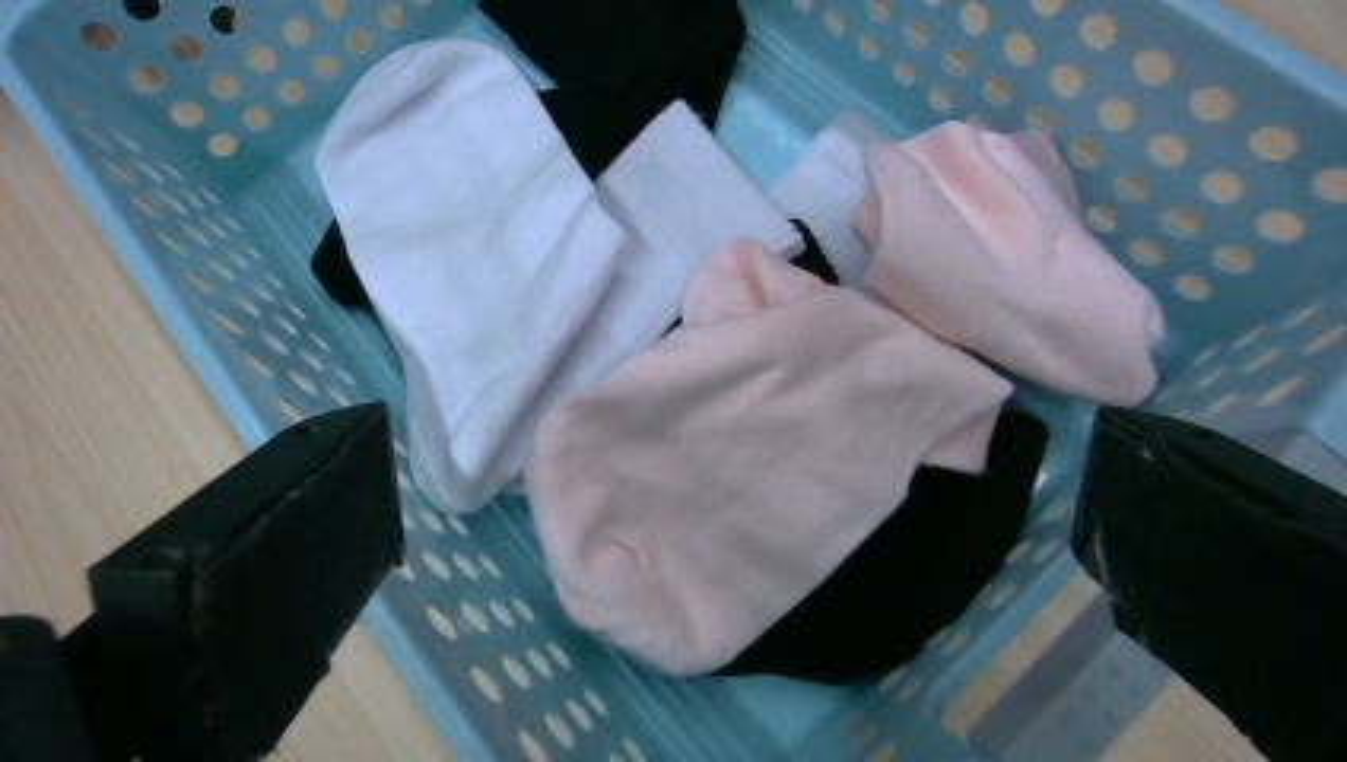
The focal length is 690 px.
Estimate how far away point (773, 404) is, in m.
0.162
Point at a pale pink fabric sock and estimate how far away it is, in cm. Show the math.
Position in the image: (722, 468)
Edge pixels: (570, 617), (886, 309)
Span in pixels = √((886 - 570)² + (617 - 309)²) = 441 px
True span ≈ 10.7 cm
Distance = focal length × true span / span in pixels = 690 × 10.7 / 441 = 16.7 cm
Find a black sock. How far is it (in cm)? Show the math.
Position in the image: (910, 579)
Edge pixels: (803, 678), (1047, 433)
Span in pixels = √((1047 - 803)² + (678 - 433)²) = 346 px
True span ≈ 9.1 cm
Distance = focal length × true span / span in pixels = 690 × 9.1 / 346 = 18.1 cm
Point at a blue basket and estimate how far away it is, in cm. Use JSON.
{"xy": [179, 100], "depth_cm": 21.9}
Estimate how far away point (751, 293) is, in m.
0.171
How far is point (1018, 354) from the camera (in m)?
0.180
